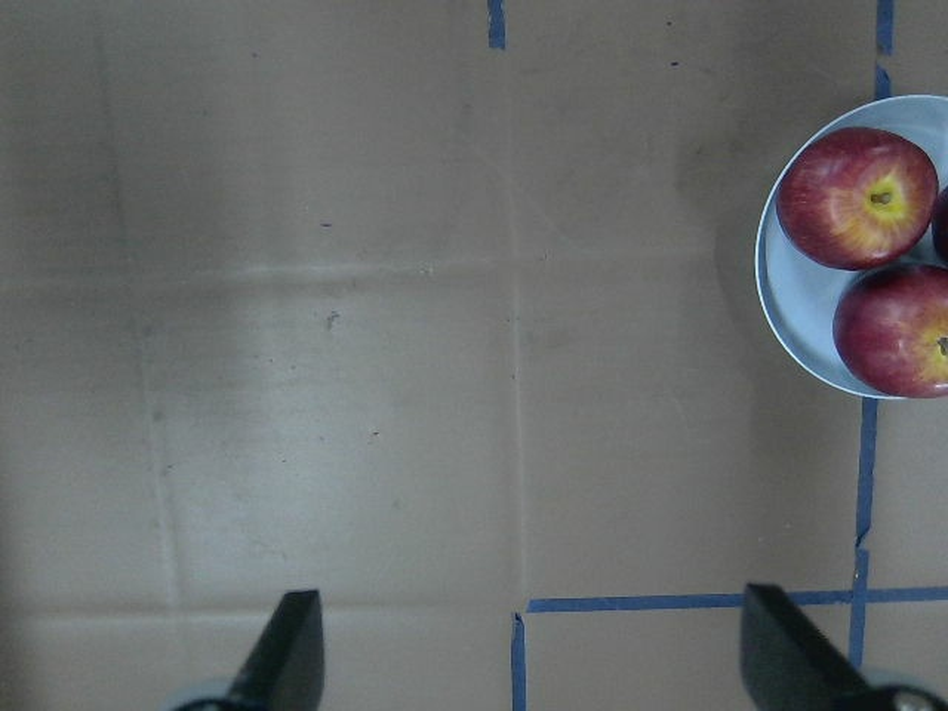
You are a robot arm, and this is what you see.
sideways + vertical offset from gripper axis to the plate near (791, 310)
=> 18.3 cm to the right, 5.9 cm up
How far does the TCP still need to travel forward to reach the level of the plate near (791, 310)?
=> 28.0 cm
